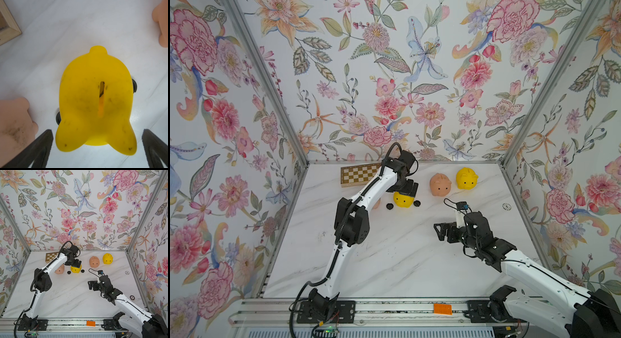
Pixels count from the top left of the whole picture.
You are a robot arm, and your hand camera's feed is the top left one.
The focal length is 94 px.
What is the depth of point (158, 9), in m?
0.154
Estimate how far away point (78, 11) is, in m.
0.166
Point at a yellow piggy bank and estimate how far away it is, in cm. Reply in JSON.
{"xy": [95, 102], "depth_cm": 8.7}
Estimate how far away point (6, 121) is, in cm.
12.2
